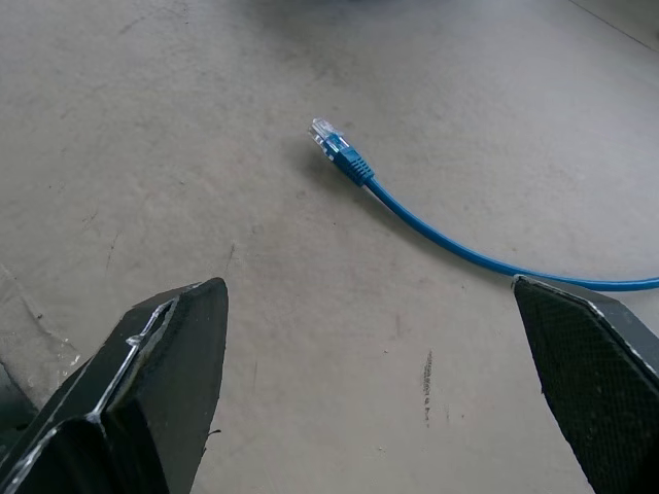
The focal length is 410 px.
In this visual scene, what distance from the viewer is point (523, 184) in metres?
0.21

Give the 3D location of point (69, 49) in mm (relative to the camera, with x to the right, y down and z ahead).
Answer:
(-137, -107, 217)

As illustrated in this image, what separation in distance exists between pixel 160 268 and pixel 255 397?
0.214 feet

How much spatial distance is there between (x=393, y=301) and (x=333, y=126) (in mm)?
98

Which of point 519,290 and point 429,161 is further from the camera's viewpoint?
point 429,161

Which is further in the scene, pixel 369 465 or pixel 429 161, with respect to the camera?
pixel 429 161

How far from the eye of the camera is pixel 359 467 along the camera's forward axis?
0.479 feet

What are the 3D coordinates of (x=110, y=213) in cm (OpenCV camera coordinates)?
(-9.3, -1.5, 17.7)

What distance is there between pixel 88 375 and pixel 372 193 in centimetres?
15.8

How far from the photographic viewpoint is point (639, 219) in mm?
214

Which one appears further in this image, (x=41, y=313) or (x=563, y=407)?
(x=41, y=313)

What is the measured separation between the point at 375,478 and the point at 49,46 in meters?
0.26

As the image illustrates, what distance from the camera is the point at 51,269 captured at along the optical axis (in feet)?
0.53

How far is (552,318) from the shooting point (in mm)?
83

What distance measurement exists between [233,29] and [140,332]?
0.23m

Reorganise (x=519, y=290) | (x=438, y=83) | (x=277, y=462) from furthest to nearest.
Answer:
1. (x=438, y=83)
2. (x=277, y=462)
3. (x=519, y=290)

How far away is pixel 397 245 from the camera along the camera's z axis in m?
0.19

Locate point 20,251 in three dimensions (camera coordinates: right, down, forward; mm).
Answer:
(-123, 2, 163)

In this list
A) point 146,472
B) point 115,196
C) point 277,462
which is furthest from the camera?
point 115,196

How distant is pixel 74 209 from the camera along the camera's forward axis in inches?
6.90

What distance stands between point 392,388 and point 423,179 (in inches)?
4.10

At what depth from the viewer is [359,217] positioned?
0.19 meters

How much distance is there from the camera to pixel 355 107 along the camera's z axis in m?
0.22
